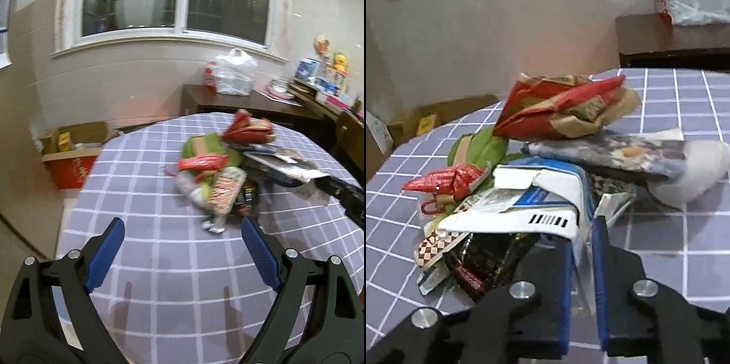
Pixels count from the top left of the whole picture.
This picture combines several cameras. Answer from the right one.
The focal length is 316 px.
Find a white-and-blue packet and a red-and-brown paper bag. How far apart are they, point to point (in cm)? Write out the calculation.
White-and-blue packet: at (534, 200), depth ~ 13.2 cm
Red-and-brown paper bag: at (570, 105), depth ~ 20.5 cm
Difference in the image plane ~ 5.2 cm
Depth difference = 20.5 - 13.2 = 7.3 cm
Distance = sqrt(difference in the image plane**2 + depth difference**2) = sqrt(5.2**2 + 7.3**2) = 9.0 cm
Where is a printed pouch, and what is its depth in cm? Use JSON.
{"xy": [637, 157], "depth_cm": 19.1}
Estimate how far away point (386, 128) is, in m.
1.14
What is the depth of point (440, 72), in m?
1.18
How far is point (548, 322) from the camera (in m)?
0.07
